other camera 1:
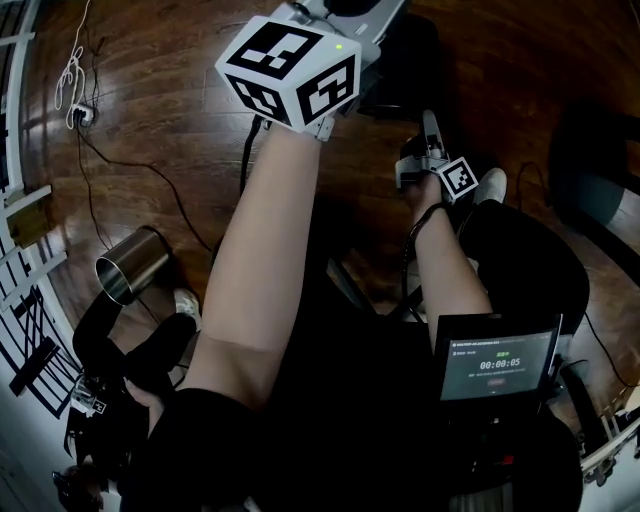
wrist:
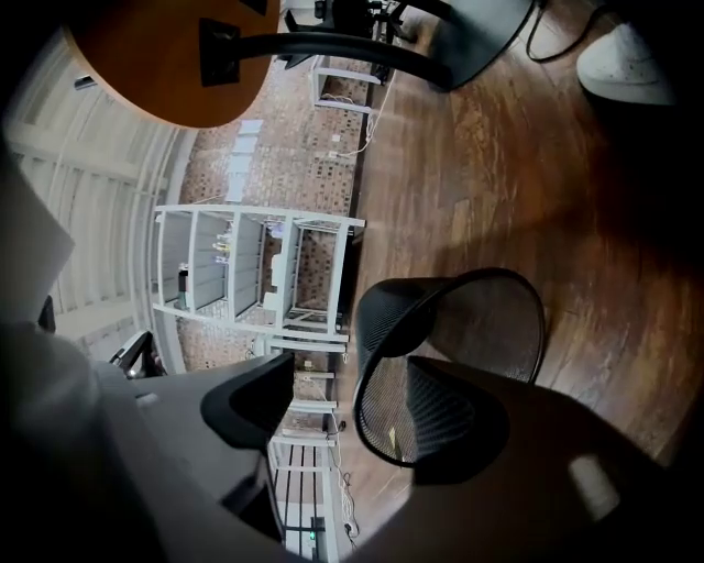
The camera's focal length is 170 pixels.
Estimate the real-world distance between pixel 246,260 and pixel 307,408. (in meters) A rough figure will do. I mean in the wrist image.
1.6 m

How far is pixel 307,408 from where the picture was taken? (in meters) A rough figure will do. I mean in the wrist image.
1.4 m

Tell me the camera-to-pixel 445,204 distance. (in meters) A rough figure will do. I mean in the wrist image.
0.4 m

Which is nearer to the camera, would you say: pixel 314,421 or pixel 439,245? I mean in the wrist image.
Pixel 439,245

